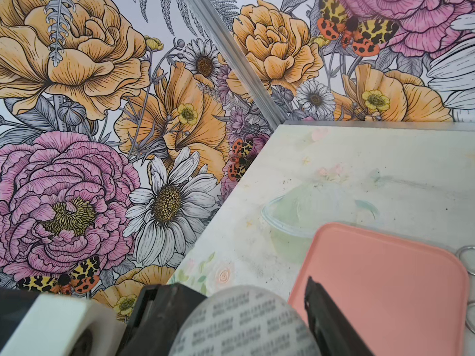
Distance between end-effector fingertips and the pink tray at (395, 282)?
about 349 mm
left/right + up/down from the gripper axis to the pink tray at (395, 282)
right 221 mm, down 212 mm
